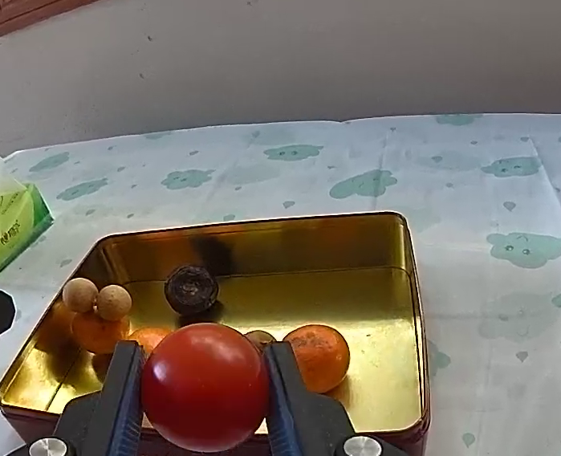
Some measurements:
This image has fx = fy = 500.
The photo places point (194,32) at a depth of 74.1 cm.
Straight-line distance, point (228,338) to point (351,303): 24.0 cm.
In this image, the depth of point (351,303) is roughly 34.1 cm.
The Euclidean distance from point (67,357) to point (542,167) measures 45.6 cm.
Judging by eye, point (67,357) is 32.1 cm from the camera.
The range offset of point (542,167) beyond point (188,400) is 34.2 cm.
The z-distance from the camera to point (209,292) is 35.2 cm.
